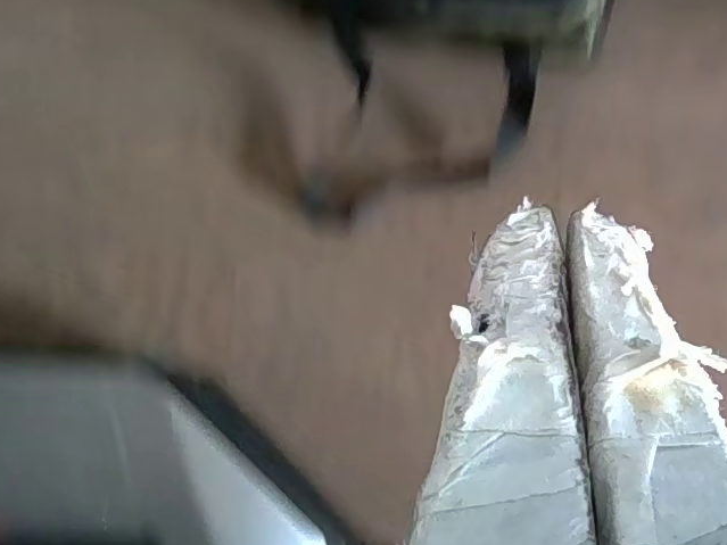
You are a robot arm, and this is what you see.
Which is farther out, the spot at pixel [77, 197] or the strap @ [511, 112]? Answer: the spot at pixel [77, 197]
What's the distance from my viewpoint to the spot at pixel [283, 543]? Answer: about 0.436 meters
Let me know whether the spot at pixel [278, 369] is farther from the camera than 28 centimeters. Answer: yes
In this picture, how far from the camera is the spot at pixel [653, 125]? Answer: about 0.655 meters
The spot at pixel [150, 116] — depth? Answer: about 0.751 meters
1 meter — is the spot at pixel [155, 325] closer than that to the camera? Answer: yes
